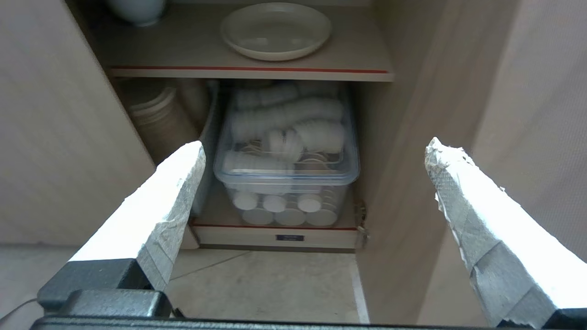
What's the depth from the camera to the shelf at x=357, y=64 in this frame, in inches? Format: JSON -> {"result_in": 20.0}
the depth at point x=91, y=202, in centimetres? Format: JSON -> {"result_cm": 60.3}
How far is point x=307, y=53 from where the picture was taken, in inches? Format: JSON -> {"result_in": 20.3}
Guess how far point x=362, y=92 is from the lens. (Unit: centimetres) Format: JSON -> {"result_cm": 68.6}
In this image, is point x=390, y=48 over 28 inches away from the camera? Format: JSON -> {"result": false}
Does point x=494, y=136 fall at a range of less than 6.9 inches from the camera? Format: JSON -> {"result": false}
